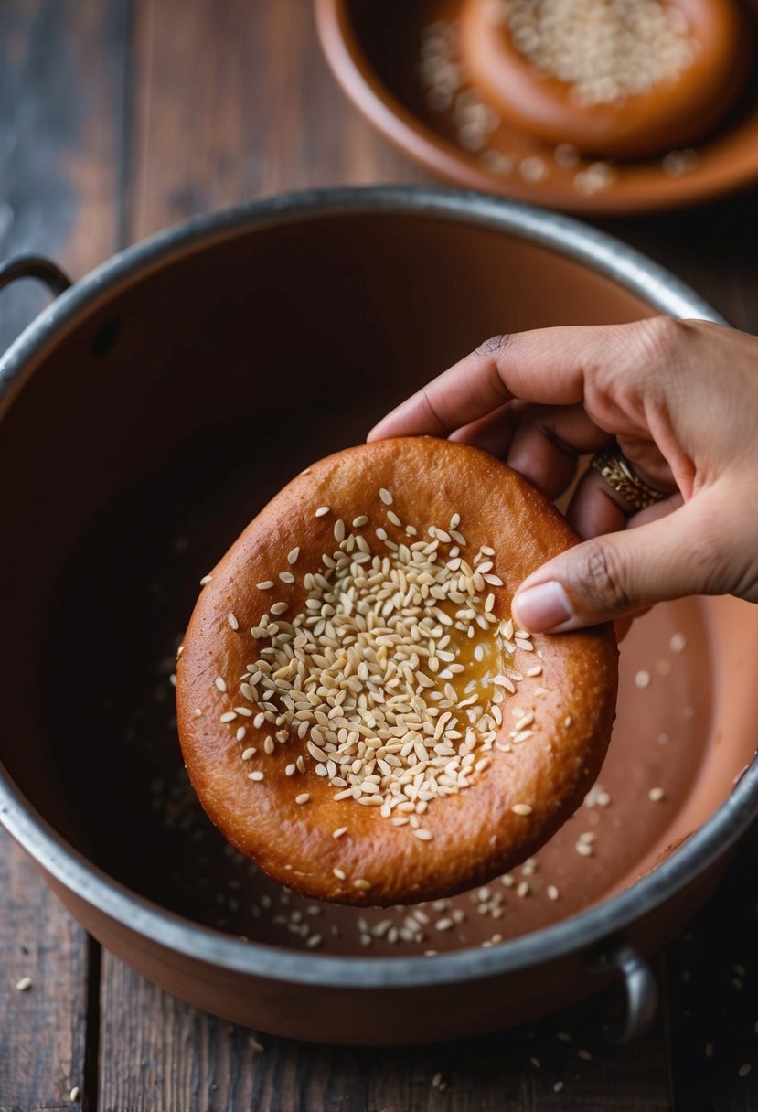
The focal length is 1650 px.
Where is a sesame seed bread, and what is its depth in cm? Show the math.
Location: (387, 747)
Opposite edges: (364, 904), (421, 437)
Apparent size = √((421 − 364)² + (904 − 437)²) = 470 px
Actual size ≈ 13.0 cm
Depth = focal length × actual size / apparent size = 1650 × 13.0 / 470 = 45.6 cm
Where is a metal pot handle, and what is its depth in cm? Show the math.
Location: (632, 984)
Opposite edges: (614, 935), (641, 1033)
Apparent size = √((641 − 614)² + (1033 − 935)²) = 102 px
Actual size ≈ 2.5 cm
Depth = focal length × actual size / apparent size = 1650 × 2.5 / 102 = 40.4 cm
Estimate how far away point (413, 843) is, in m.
0.437
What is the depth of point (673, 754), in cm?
52.4
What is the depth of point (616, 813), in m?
0.517
